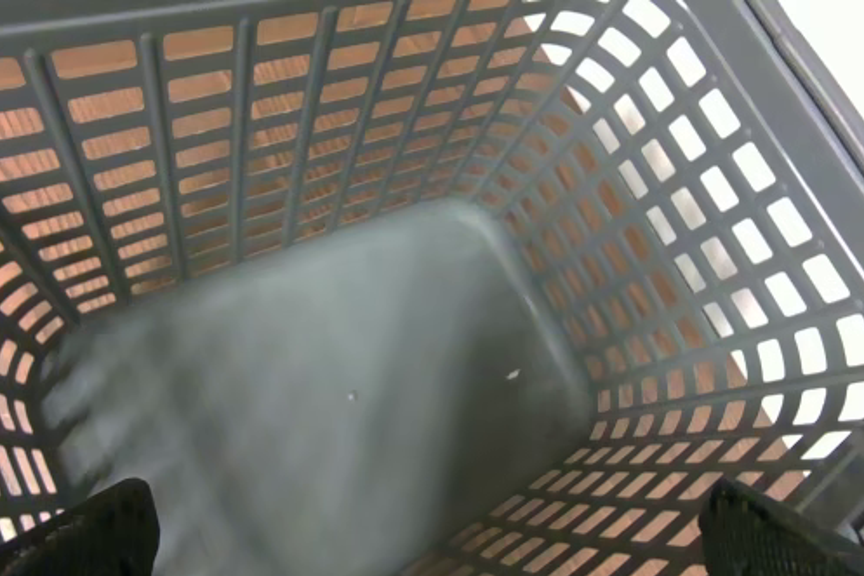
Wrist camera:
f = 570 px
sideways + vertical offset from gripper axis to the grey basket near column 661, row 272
Right by 155 mm, down by 65 mm.
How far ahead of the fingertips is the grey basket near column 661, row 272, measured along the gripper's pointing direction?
273 mm.
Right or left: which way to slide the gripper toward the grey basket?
Right.
